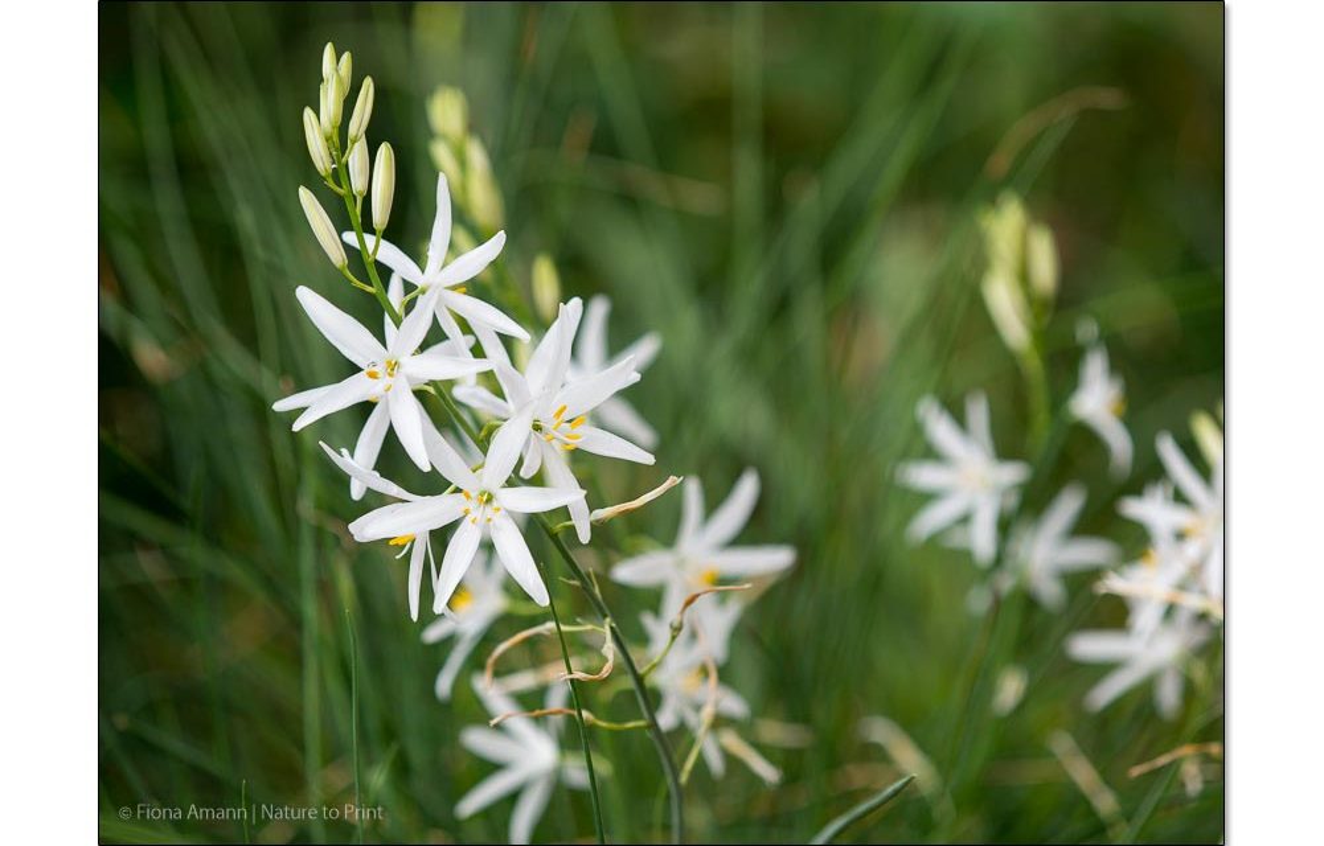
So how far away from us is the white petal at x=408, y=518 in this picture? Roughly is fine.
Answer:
30 cm
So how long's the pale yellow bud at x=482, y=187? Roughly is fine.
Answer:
2 cm
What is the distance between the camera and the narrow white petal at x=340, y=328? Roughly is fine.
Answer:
31 cm
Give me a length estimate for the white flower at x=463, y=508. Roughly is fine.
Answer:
4 cm
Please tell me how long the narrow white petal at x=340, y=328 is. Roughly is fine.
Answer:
2 cm
